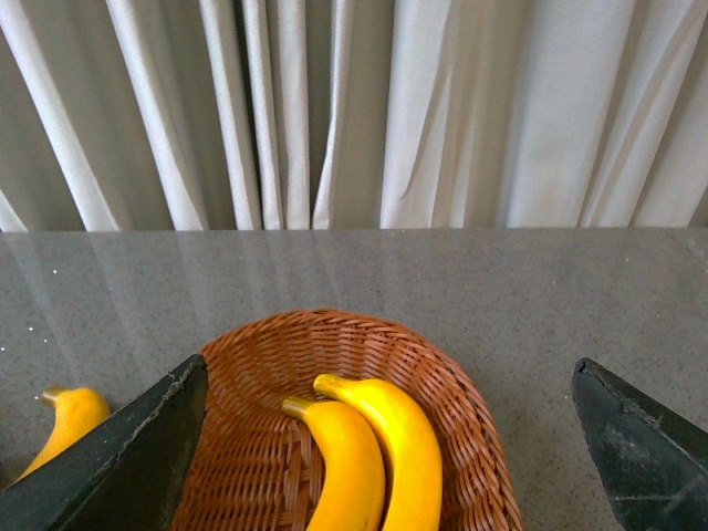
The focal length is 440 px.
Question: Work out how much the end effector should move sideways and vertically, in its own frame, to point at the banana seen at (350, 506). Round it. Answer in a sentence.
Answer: To line the gripper up with the banana seen at (350, 506) in its own frame, it should move 1 cm left and 17 cm down.

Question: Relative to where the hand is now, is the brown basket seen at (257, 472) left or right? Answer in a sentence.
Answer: With respect to the fingers, the brown basket seen at (257, 472) is located on the left.

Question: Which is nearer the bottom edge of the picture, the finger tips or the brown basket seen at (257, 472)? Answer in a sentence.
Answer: The brown basket seen at (257, 472) is nearer the bottom of the picture than the finger tips.

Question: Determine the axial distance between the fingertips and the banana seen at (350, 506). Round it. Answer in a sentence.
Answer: The forward offset of the banana seen at (350, 506) from the gripper's fingertips along the tool axis is 7 cm.

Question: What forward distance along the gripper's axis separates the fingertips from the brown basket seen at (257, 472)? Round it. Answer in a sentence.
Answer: Projected onto the approach axis, the distance from the fingertips to the brown basket seen at (257, 472) comes to 12 cm.

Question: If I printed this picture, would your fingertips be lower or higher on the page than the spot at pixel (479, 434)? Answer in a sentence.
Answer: The fingertips are higher in the picture.

